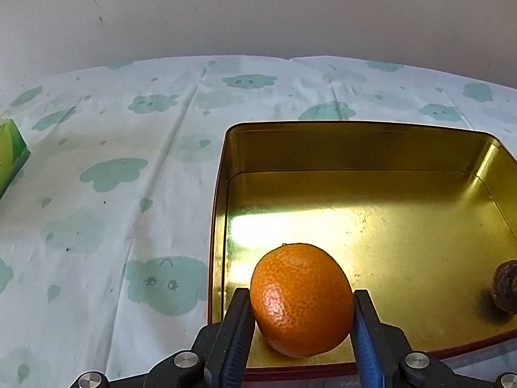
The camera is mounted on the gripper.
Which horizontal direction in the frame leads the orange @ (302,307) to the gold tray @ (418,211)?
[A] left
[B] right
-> [B] right
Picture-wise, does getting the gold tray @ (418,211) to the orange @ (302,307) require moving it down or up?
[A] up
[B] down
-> [B] down
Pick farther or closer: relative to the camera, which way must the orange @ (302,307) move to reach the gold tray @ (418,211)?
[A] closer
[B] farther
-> [B] farther
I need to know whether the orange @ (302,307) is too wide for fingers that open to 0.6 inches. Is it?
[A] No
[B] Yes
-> [B] Yes
